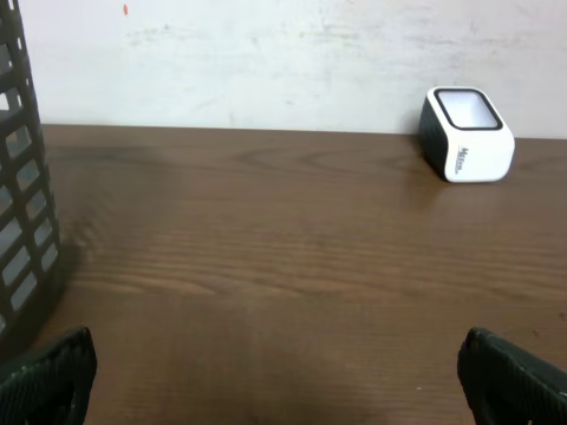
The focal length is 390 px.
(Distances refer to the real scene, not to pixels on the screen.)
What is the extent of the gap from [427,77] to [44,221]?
521 mm

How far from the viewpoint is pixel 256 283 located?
1.102 ft

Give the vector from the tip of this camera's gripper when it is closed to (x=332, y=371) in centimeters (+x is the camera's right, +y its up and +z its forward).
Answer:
(3.8, -7.8, 17.5)

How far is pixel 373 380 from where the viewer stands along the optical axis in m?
0.27

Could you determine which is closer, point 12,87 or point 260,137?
point 12,87

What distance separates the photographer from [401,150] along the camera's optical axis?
1.857 feet

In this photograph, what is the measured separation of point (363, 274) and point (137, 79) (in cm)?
44.6

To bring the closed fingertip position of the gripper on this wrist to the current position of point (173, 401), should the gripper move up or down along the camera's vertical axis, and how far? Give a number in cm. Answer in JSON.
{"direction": "down", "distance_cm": 8.9}

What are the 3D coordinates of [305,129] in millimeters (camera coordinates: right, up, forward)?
(34, 132, 608)

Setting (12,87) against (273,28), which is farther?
(273,28)

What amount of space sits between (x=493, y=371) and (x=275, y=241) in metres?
0.31

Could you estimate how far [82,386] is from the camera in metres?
0.09

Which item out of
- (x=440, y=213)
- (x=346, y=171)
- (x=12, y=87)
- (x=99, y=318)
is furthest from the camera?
(x=346, y=171)

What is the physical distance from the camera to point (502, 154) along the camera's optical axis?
1.551ft

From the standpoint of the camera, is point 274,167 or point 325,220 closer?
point 325,220

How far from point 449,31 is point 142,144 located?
0.46 m

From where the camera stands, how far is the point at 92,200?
1.413 ft

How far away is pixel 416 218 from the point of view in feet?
1.40

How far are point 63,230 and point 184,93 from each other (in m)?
0.29

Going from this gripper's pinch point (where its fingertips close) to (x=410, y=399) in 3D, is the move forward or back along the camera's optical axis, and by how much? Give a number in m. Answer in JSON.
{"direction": "forward", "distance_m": 0.160}

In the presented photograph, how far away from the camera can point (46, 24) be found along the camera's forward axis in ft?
1.73

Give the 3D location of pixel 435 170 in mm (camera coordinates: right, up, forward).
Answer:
(204, 57, 522)

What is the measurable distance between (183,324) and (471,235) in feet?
0.99

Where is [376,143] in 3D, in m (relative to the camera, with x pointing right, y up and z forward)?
(0.139, 0.104, 0.582)

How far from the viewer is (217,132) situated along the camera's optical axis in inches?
23.41

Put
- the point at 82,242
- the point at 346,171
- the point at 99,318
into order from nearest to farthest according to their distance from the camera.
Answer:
the point at 99,318, the point at 82,242, the point at 346,171

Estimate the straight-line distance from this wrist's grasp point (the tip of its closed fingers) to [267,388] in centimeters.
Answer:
18.3
